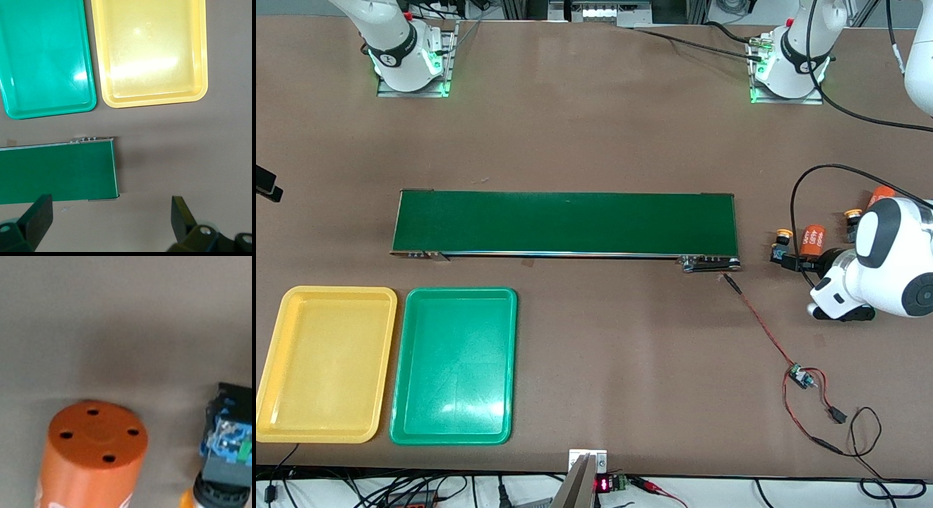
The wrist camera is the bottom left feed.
The camera is separated from the spot at 217,345 by 22 cm.
The spot at 59,292 and the button at pixel 236,457 sit about 11 cm from each other.
The distance between the lens and the button at pixel 236,457 is 23 cm.
The distance between the lens and the spot at 59,292 is 21 cm.
The depth of the spot at 58,361 is 24 cm.
The range from the camera to the spot at 224,309 is 21 cm.
Relative to the camera, the spot at 233,427 sits at a depth of 22 cm.
